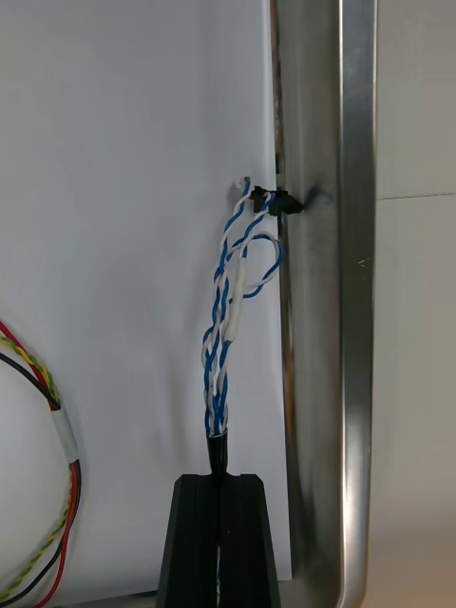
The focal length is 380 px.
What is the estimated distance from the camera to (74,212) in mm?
128

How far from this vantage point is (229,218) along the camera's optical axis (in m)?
0.14

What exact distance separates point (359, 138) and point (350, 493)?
11.9cm

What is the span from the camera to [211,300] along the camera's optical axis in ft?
0.47

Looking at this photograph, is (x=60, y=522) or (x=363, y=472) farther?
(x=60, y=522)

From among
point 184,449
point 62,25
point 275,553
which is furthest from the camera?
point 275,553

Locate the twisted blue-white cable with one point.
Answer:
[229, 313]

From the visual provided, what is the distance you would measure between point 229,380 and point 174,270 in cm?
5.0

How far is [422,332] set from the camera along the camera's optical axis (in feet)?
0.53

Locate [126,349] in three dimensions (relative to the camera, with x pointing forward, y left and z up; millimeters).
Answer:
(143, 35, -17)

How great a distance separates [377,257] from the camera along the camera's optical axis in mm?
149

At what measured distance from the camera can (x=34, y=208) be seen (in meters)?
0.13

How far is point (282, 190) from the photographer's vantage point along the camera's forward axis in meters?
0.13

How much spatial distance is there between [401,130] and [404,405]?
0.12 metres

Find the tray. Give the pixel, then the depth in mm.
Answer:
(355, 285), 117 mm

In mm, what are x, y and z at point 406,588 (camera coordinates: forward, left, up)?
(199, -100, -153)

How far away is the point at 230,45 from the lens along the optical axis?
12.1 cm

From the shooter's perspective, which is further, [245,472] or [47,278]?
[245,472]

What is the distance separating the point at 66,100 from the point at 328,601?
0.703 feet
